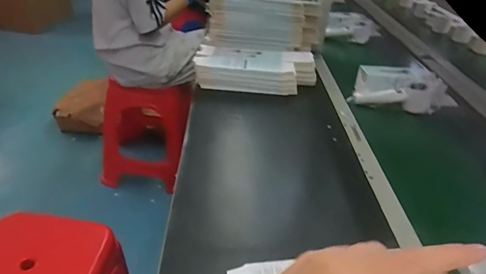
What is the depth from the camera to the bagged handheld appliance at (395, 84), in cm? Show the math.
Edges: (353, 88), (458, 104)
Actual size parallel to the image plane: about 24.3 cm
Size in pixels = sqrt((458 - 353)^2 + (104 - 88)^2) = 106 px
Focal length: about 380 px
Depth = focal length * actual size / size in pixels = 380 * 24.3 / 106 = 87.1 cm
